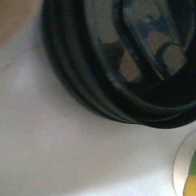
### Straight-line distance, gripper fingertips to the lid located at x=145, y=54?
About 2.6 in.

